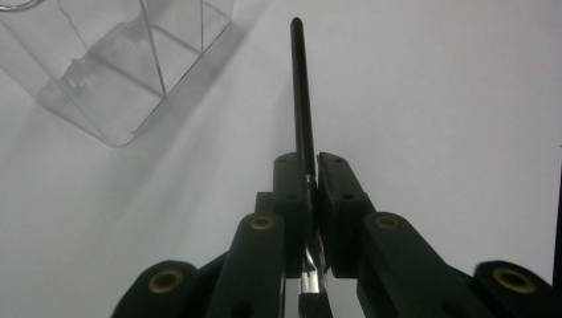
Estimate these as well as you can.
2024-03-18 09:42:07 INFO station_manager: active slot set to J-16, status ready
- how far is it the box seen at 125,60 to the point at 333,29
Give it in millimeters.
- My estimate is 172mm.
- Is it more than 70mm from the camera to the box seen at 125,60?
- yes
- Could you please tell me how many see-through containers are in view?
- There is one see-through container in view.
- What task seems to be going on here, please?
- Gripping a pen-like object
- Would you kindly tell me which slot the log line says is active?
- The active slot is J-16.
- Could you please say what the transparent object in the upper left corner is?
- It looks like a clear plastic organizer with compartments.
